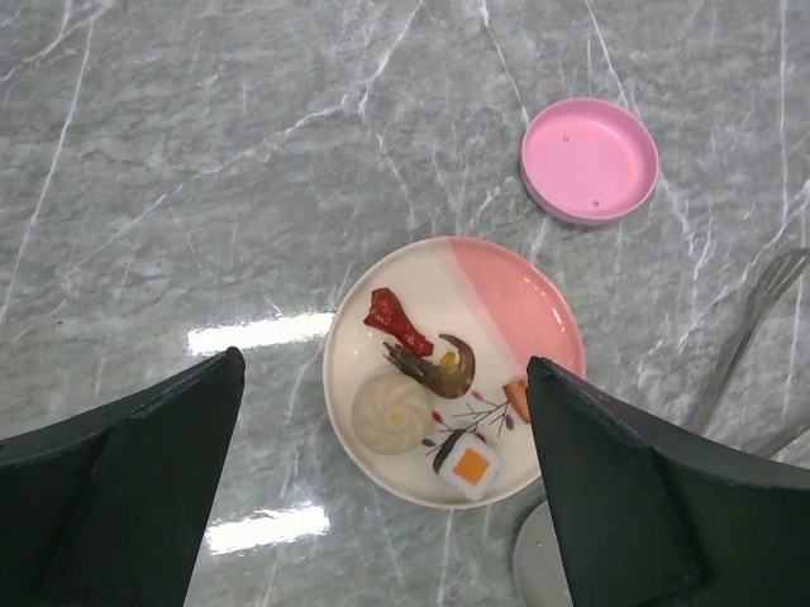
> Forward distance along the tool axis, fingertips to the orange-and-white roll (centimeters)?
About 6.2 cm along the axis.
> what sideways move puts the gripper in line with the round white-and-pink plate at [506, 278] (centimeters)?
I'd say 8.7 cm right.
> can u tell if the orange-and-white roll is left or right of gripper
Hmm, right.
> How far do the arm's fingertips sit from the white bun (centimeters)?
20.4 cm, roughly.
> Is the pink lid on the gripper's right or left side?
The pink lid? right.
> Teleop check — nudging the hand 20 cm forward, would it still be short of the pink lid?
Yes
